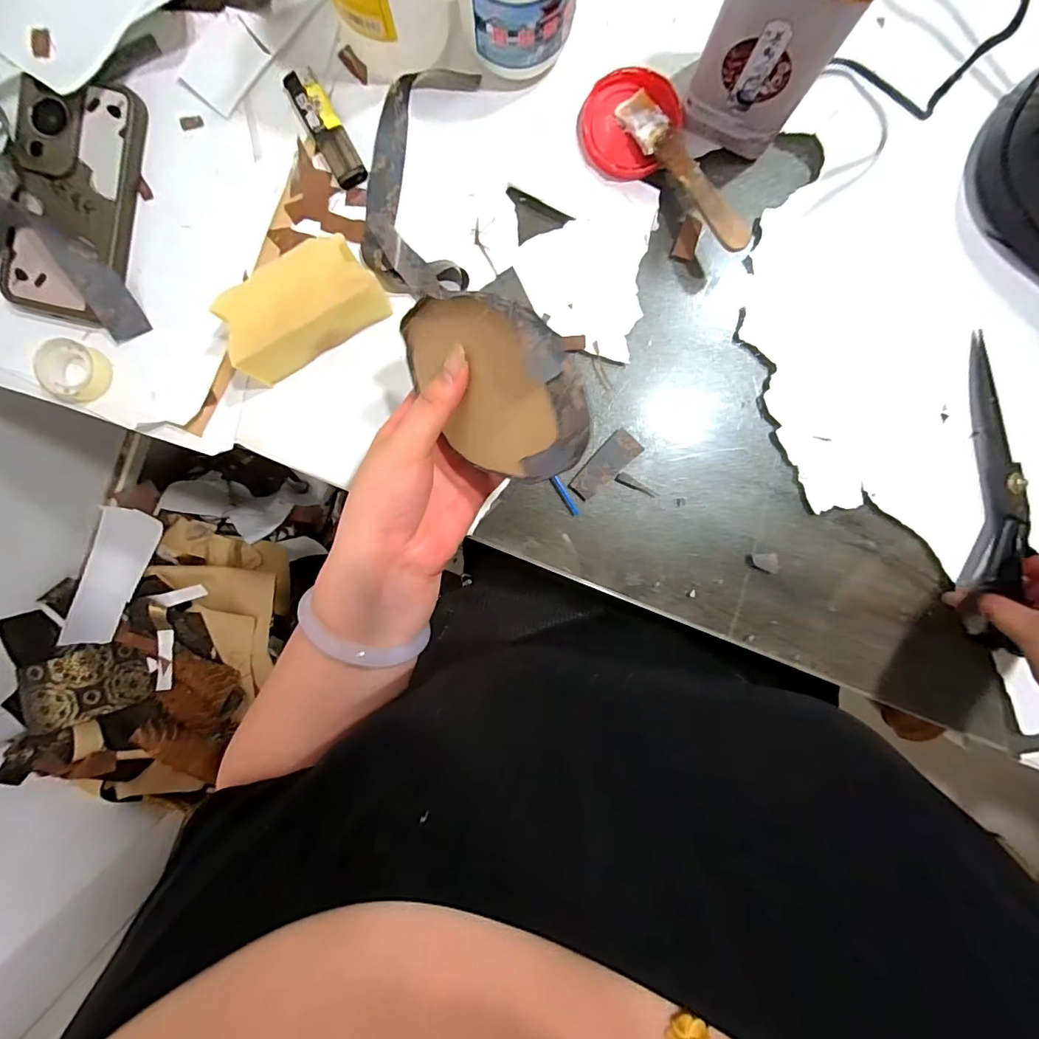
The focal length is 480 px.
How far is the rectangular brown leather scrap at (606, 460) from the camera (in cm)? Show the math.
Edges: (633, 436), (575, 494)
Actual size ≈ 6.3 cm
Size in the image = √((633 - 575)² + (494 - 436)²) = 82 px
Depth = focal length × actual size / size in the image = 480 × 6.3 / 82 = 36.9 cm
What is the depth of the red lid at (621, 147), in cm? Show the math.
Edges: (629, 67), (629, 181)
Actual size ≈ 8.3 cm
Size in the image = 181 - 67 = 114 px
Depth = focal length × actual size / size in the image = 480 × 8.3 / 114 = 34.9 cm
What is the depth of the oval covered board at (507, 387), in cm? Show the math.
Edges: (413, 387), (584, 387)
Actual size ≈ 9.4 cm
Size in the image = 584 - 413 = 171 px
Depth = focal length × actual size / size in the image = 480 × 9.4 / 171 = 26.4 cm
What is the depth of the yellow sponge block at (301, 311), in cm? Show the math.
Edges: (228, 359), (373, 273)
Actual size ≈ 11.6 cm
Size in the image = √((373 - 228)² + (359 - 273)²) = 169 px
Depth = focal length × actual size / size in the image = 480 × 11.6 / 169 = 32.9 cm
